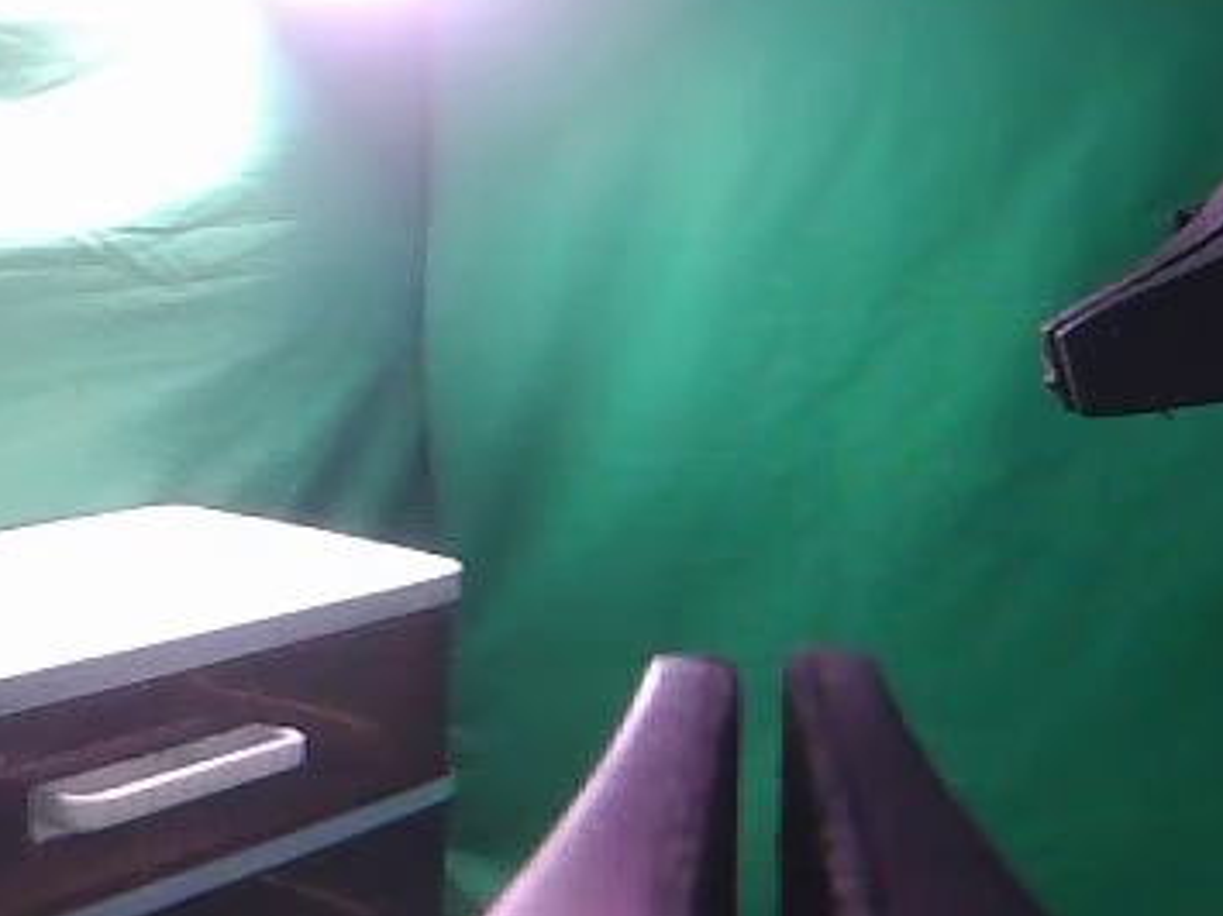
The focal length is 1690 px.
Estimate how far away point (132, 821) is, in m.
0.647
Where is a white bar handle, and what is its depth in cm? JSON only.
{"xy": [163, 773], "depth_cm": 64.2}
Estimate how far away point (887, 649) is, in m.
0.878
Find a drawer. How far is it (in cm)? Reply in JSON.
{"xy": [53, 786], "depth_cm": 61.9}
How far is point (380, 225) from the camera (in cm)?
100.4
